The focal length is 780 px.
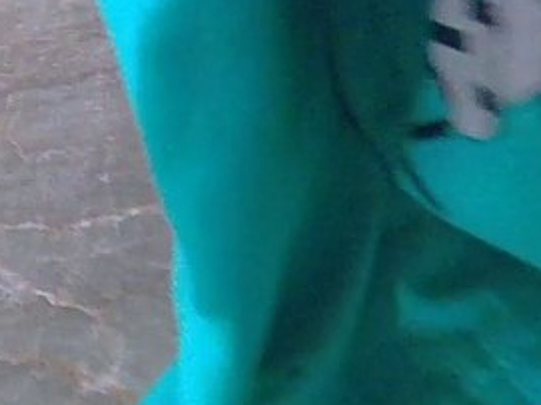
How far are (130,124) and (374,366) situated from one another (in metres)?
0.120

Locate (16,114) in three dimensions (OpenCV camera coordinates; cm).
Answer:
(-9.1, -3.2, 27.2)

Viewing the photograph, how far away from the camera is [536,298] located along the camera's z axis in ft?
0.574

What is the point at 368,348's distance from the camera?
17.3 cm

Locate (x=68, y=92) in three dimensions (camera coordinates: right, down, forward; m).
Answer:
(-0.072, -0.039, 0.270)

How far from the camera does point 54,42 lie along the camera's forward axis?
0.291 meters

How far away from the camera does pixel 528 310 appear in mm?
174

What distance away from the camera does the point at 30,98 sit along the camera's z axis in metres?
0.275

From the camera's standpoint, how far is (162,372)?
195 mm

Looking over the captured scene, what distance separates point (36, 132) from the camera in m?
0.262

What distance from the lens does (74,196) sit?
24.0cm

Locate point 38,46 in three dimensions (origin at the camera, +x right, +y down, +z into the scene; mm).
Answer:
(-90, -60, 292)

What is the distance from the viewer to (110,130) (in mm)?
252
